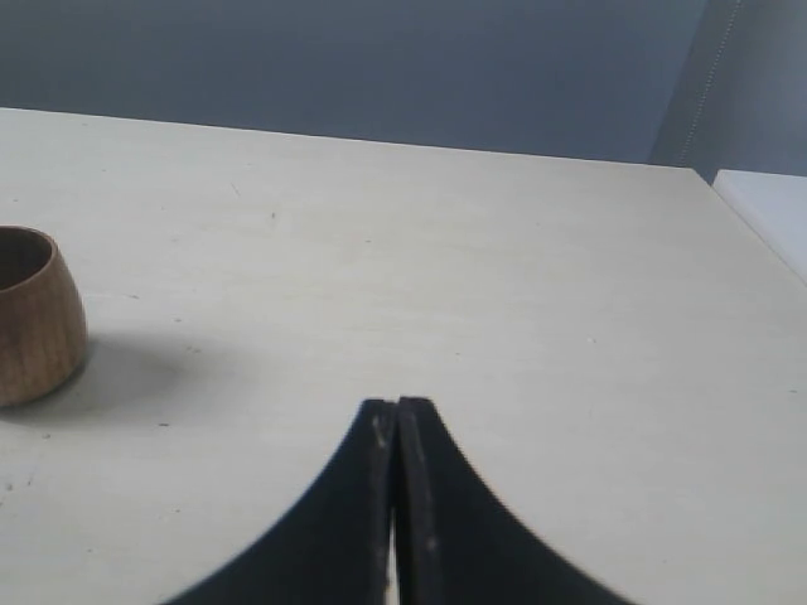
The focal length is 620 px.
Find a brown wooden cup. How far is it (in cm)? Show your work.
Location: (32, 315)
Edge pixels: (43, 233), (43, 396)
Size in the image = 396 − 233 = 163 px
Physical size ≈ 8.4 cm
Distance from the camera = focal length × physical size / size in the image = 620 × 8.4 / 163 = 32.0 cm
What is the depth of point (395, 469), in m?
0.093
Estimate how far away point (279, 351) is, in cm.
38.5
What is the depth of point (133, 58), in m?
0.853
